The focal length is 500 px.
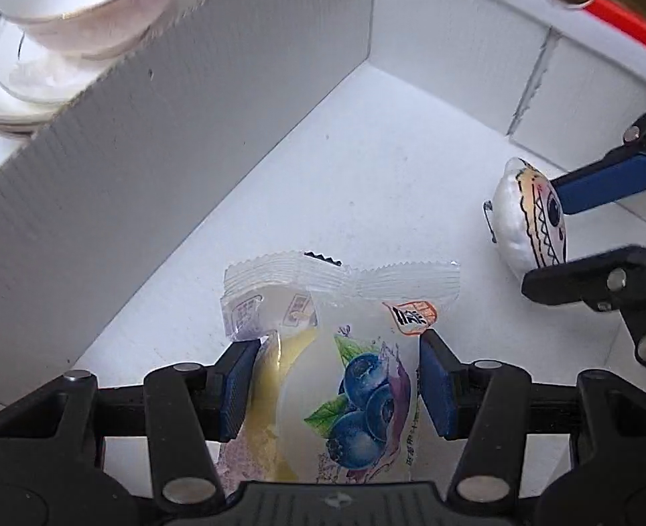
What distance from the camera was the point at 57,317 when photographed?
0.185m

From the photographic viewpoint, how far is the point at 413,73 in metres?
0.278

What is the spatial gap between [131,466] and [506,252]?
174 millimetres

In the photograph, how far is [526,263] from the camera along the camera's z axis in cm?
16.9

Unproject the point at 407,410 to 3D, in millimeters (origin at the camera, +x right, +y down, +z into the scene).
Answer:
(23, 41, 134)

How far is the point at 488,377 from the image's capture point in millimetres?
104

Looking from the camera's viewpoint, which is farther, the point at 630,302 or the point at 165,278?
the point at 165,278

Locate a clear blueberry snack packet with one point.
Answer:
[342, 379]

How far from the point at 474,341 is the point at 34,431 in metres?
0.184

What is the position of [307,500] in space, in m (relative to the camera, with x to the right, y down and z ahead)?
(-0.002, 0.031, 0.061)

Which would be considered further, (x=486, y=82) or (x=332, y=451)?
(x=486, y=82)

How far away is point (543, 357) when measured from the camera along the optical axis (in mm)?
214

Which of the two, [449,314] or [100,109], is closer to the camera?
[100,109]

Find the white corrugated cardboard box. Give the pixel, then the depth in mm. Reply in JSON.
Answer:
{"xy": [182, 150], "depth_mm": 200}

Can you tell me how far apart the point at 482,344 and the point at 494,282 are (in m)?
0.032

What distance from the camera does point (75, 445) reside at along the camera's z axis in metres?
0.071

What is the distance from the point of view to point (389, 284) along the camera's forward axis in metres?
0.149

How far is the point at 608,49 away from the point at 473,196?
0.103 meters

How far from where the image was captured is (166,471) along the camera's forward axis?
0.067m
